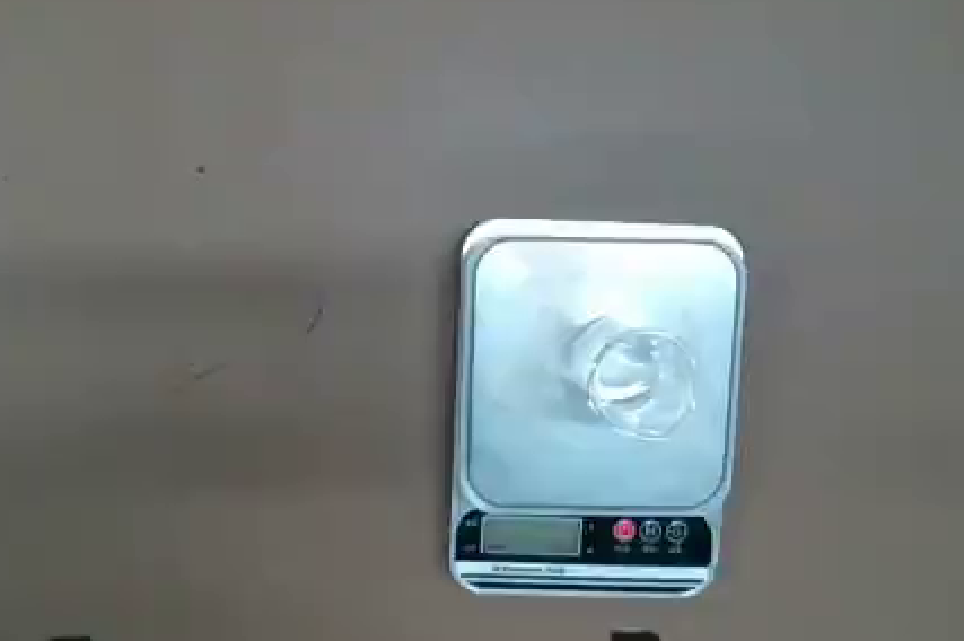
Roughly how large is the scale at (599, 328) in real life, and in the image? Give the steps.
Real size ≈ 20.1 cm
Edges: (589, 594), (604, 224)
Size in pixels = √((604 - 589)² + (594 - 224)²) = 370 px
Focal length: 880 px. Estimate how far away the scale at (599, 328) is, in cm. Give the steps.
Depth = focal length × real size / size in pixels = 880 × 20.1 / 370 = 47.8 cm
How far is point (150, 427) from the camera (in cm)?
47.9
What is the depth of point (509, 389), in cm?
44.6
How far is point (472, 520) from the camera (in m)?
0.470
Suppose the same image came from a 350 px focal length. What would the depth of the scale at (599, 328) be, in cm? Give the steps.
Depth = focal length × real size / size in pixels = 350 × 20.1 / 370 = 19.0 cm
